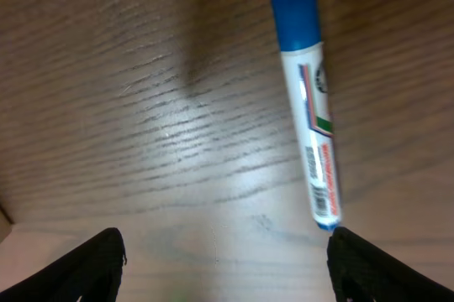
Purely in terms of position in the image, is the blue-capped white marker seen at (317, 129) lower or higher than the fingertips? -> The blue-capped white marker seen at (317, 129) is higher in the image.
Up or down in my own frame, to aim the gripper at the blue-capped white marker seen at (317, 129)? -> Move the gripper up.
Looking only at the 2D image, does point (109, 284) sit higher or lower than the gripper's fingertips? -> Point (109, 284) is lower in the 2D image.
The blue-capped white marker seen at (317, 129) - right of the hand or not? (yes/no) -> yes
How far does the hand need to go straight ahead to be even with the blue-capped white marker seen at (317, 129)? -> 1.4 inches in the pointing direction.
